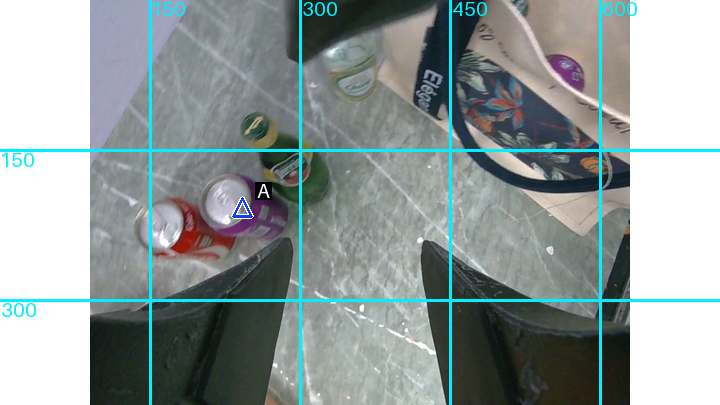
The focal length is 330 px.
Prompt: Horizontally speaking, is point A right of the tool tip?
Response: No

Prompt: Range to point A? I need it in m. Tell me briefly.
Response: 0.332 meters, roughly.

